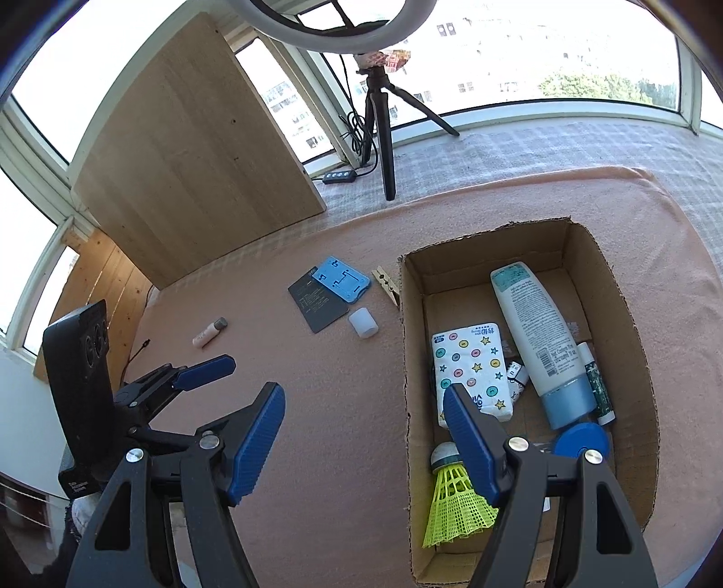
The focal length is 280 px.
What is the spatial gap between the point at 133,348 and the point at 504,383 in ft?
2.713

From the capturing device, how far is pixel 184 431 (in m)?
0.341

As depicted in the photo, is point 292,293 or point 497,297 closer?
point 497,297

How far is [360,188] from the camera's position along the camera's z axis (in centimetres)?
42.0

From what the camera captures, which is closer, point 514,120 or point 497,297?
point 497,297

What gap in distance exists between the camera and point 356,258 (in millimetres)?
345

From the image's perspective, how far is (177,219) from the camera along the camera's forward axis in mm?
444

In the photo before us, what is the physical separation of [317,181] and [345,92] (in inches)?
7.29

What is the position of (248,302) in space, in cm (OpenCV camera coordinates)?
(-17.5, -1.8, 40.2)

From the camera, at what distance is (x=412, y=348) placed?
205mm

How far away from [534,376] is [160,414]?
56.2 centimetres

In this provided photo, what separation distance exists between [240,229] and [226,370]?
0.335 meters

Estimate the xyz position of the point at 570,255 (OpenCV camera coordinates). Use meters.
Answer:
(0.191, -0.054, 0.202)

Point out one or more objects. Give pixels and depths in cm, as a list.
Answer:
- yellow shuttlecock (457, 506): 13.6 cm

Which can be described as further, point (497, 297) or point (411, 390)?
point (497, 297)

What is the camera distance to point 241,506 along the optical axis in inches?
9.77

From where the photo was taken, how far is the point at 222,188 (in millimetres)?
395

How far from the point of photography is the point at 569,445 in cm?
14.3
